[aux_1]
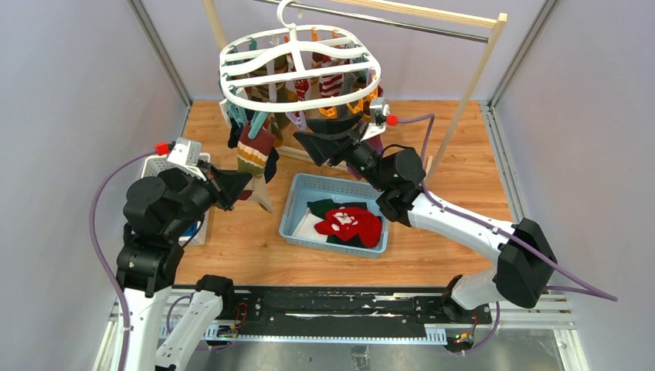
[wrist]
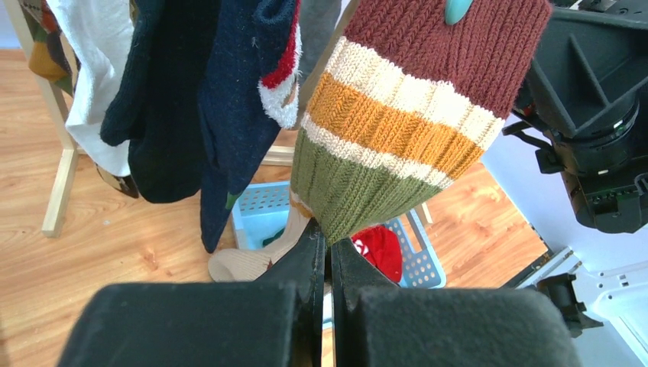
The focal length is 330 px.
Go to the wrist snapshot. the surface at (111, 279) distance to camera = 0.42 m
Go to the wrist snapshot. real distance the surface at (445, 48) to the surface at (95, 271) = 0.48 m
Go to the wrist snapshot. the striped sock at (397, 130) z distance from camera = 0.10 m
